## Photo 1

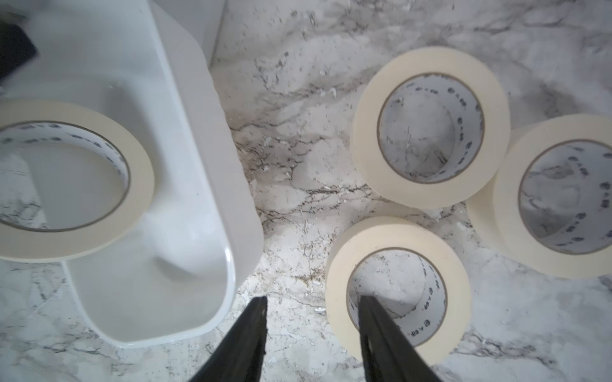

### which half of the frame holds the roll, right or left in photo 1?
right

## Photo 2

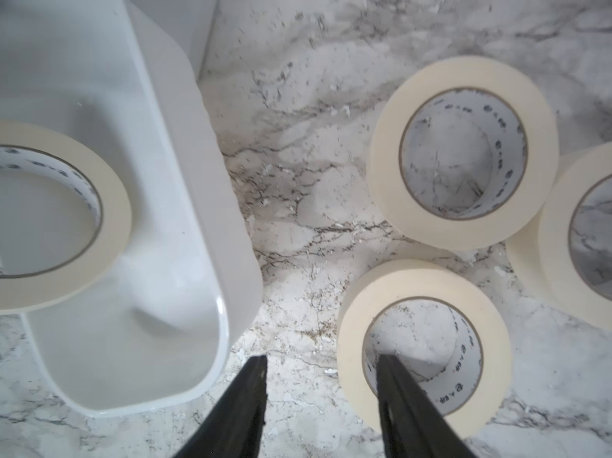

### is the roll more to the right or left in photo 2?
right

